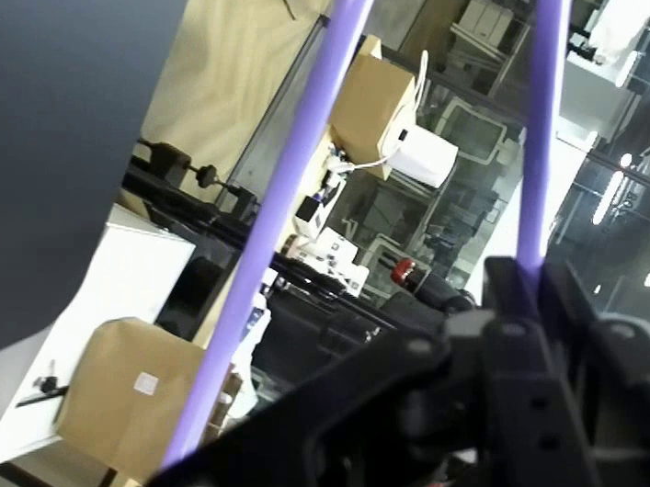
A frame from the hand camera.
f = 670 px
What's the camera's distance to the surface at (x=259, y=42)? Measure in meters. No need to be exact. 2.8 m.
Which of these is closer to the viewer: the surface at (x=521, y=431) or the surface at (x=598, y=155)? The surface at (x=521, y=431).
What's the range from the camera to the surface at (x=207, y=89)? Measure in meters. No need to be exact. 2.5 m.
depth from camera for the surface at (x=156, y=144)
Measure in meters. No need to be exact. 2.2 m.
Which is nearest the camera out of the surface at (x=256, y=182) and the surface at (x=144, y=78)? The surface at (x=144, y=78).
